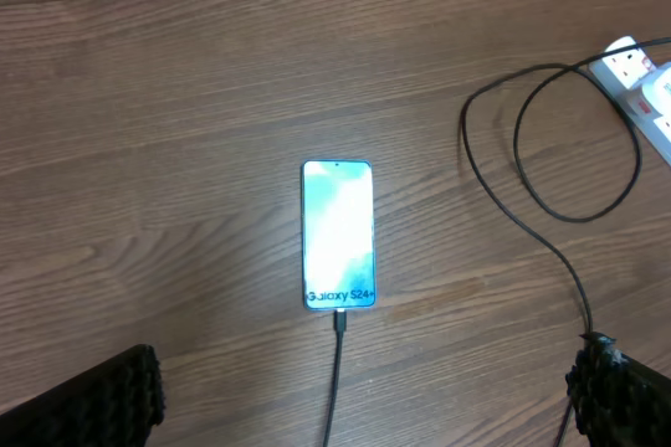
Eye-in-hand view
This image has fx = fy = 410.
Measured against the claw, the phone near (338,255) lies left.
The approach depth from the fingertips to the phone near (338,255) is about 29.8 centimeters.
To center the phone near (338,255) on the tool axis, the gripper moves 1.8 centimeters to the left and 14.5 centimeters down.
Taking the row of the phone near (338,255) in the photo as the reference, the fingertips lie below it.
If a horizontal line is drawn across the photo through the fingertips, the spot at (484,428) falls below it.
